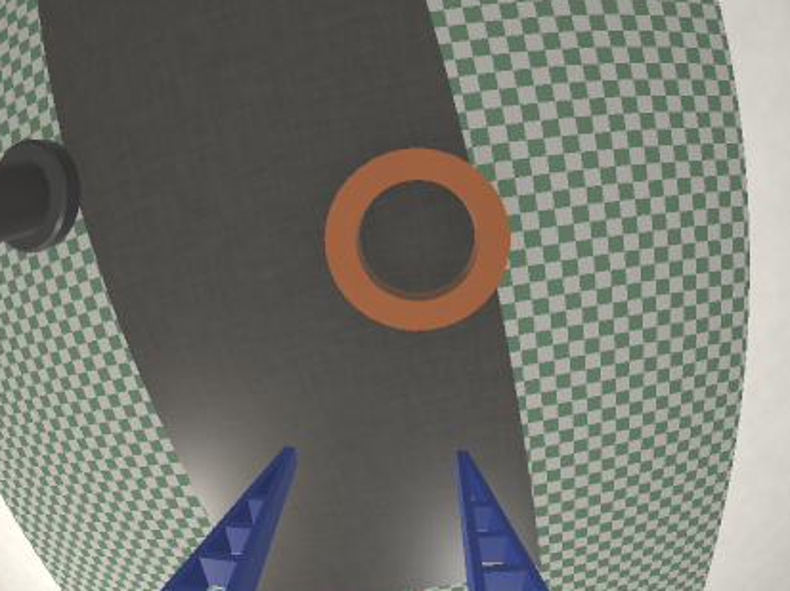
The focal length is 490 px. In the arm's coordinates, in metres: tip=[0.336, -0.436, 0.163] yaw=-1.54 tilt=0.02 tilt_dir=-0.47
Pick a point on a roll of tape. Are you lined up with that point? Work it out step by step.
Roll of tape: at (444, 297)
Spot straight below the gripper: (397, 281)
Gap right in the picture ≈ 0.030 m
Gap up in the picture ≈ -0.004 m
Picture right, in the arm's axes = (cos(yaw), sin(yaw)) = (cos(-1.54), sin(-1.54)) = (0.031, -1.000)
Picture up, in the arm's axes = (-sin(yaw), cos(yaw)) = (1.000, 0.031)
Move = gap right · picture right + gap up · picture up = 0.030 · (0.031, -1.000) + (-0.004) · (1.000, 0.031) = (-0.003, -0.030) m
New position = tip + move = (0.336, -0.436) + (-0.003, -0.030) = (0.333, -0.466) m
Length of the move = √((-0.003)² + (-0.030)²) = 0.030 m
Lined up (within 0.02 m)? 0.030 ≥ 0.02, so no
